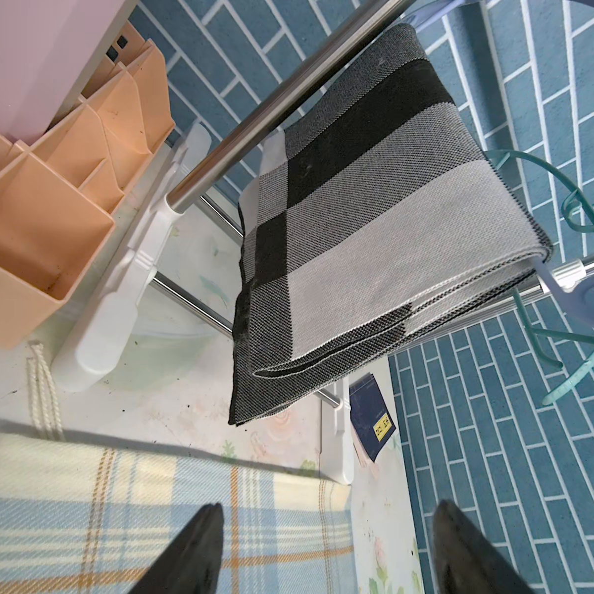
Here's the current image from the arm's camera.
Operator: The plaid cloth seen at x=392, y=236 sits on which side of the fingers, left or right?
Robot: right
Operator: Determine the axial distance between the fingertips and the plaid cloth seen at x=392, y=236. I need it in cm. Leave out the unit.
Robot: 15.5
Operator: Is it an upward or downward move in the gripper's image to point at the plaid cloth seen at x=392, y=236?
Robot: up
